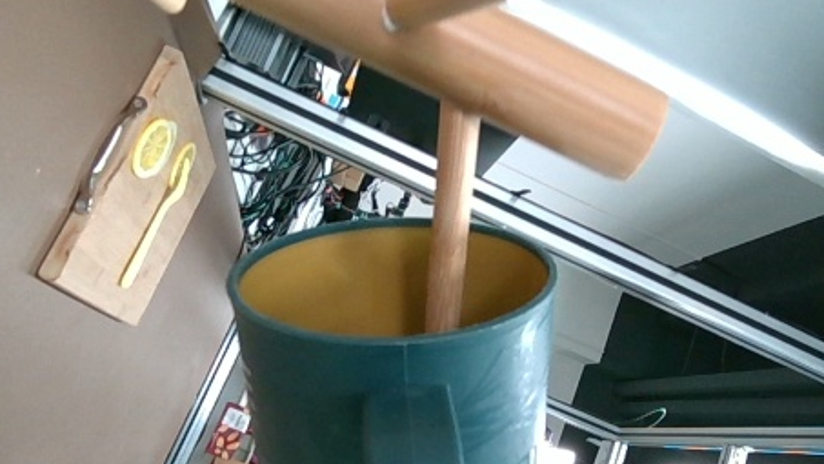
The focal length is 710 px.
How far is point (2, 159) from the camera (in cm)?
46.6
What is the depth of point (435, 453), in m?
0.13
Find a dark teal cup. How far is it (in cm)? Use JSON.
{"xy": [395, 417], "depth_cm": 13.5}
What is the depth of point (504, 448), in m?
0.16
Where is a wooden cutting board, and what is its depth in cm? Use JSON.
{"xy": [88, 257], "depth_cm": 63.9}
